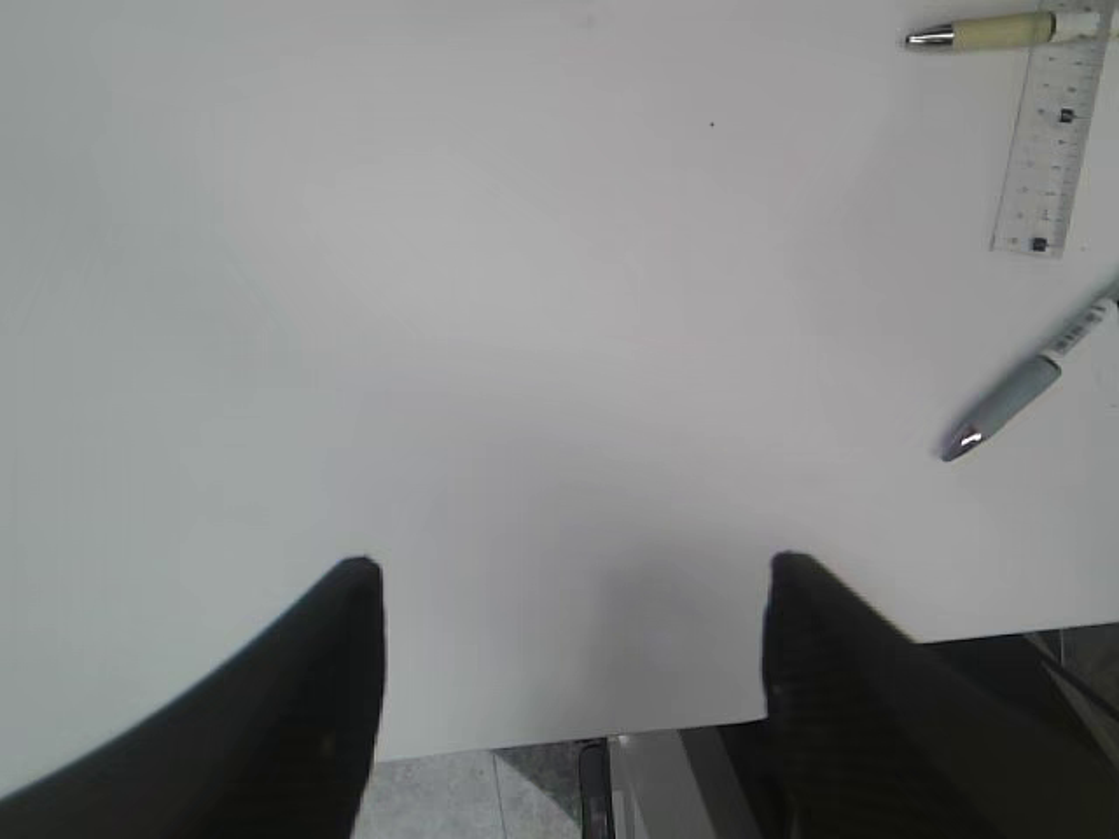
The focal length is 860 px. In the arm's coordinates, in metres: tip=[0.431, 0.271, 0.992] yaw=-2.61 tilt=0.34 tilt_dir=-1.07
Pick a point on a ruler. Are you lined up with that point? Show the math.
Ruler: at (1062, 70)
Where the gripper would land: (561, 453)
Gap right in the picture: about 0.197 m
Gap up in the picture: about 0.156 m
Picture right, in the arm's axes = (cos(yaw), sin(yaw)) = (cos(-2.61), sin(-2.61)) = (-0.862, -0.507)
Picture up, in the arm's axes = (-sin(yaw), cos(yaw)) = (0.507, -0.862)
Move = gap right * picture right + gap up * picture up = 0.197 * (-0.862, -0.507) + 0.156 * (0.507, -0.862) = (-0.091, -0.234) m
New position = tip + move = (0.431, 0.271) + (-0.091, -0.234) = (0.340, 0.037) m
Length of the move = sqrt((-0.091)^2 + (-0.234)^2) = 0.251 m
Lined up (within 0.02 m)? 0.251 >= 0.02, so no
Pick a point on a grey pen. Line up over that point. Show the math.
Grey pen: at (1035, 374)
Where the gripper would land: (561, 453)
Gap right in the picture: about 0.186 m
Gap up in the picture: about 0.034 m
Picture right, in the arm's axes = (cos(yaw), sin(yaw)) = (cos(-2.61), sin(-2.61)) = (-0.862, -0.507)
Picture up, in the arm's axes = (-sin(yaw), cos(yaw)) = (0.507, -0.862)
Move = gap right * picture right + gap up * picture up = 0.186 * (-0.862, -0.507) + 0.034 * (0.507, -0.862) = (-0.143, -0.124) m
New position = tip + move = (0.431, 0.271) + (-0.143, -0.124) = (0.288, 0.147) m
Length of the move = sqrt((-0.143)^2 + (-0.124)^2) = 0.189 m
Lined up already (within 0.02 m)? 0.189 >= 0.02, so no
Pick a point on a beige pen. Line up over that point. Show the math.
Beige pen: at (1000, 35)
Where the gripper would land: (561, 453)
Gap right in the picture: about 0.169 m
Gap up in the picture: about 0.166 m
Picture right, in the arm's axes = (cos(yaw), sin(yaw)) = (cos(-2.61), sin(-2.61)) = (-0.862, -0.507)
Picture up, in the arm's axes = (-sin(yaw), cos(yaw)) = (0.507, -0.862)
Move = gap right * picture right + gap up * picture up = 0.169 * (-0.862, -0.507) + 0.166 * (0.507, -0.862) = (-0.062, -0.229) m
New position = tip + move = (0.431, 0.271) + (-0.062, -0.229) = (0.369, 0.042) m
Length of the move = sqrt((-0.062)^2 + (-0.229)^2) = 0.237 m
Lined up already (within 0.02 m)? 0.237 >= 0.02, so no
